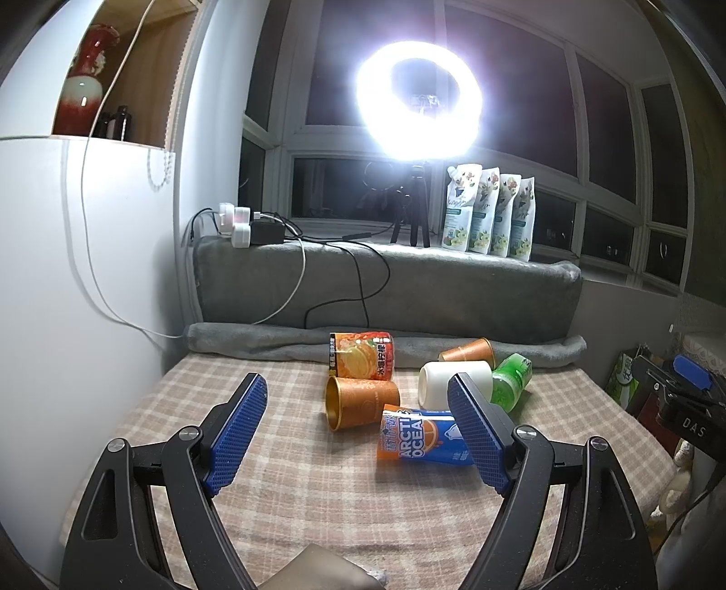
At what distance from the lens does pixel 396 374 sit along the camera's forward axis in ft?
1.54

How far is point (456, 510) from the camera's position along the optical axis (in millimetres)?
215

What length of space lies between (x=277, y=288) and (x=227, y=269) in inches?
4.22

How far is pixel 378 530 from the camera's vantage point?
0.20 m

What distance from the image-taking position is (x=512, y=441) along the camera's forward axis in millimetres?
69

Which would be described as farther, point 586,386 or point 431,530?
point 586,386

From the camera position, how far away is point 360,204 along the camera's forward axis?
1.25 meters

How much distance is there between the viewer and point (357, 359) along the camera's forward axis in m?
0.40

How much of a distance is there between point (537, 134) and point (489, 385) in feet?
4.75

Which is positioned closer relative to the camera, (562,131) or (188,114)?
(188,114)

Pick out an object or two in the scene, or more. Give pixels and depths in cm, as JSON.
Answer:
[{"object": "checked blanket", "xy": [282, 490], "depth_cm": 23.4}, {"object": "rolled grey towel", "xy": [272, 345], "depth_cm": 47.9}]

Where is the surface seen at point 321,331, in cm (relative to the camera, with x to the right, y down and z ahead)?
(-6.7, 5.2, 50.4)

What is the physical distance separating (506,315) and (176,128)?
77.2cm

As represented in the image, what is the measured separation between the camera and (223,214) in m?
0.44

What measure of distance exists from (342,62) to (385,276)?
3.919 ft

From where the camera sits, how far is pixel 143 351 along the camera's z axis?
388mm

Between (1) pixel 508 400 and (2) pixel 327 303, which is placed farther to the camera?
(2) pixel 327 303

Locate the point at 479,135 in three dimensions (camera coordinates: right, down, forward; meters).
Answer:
(0.588, -0.810, 1.081)
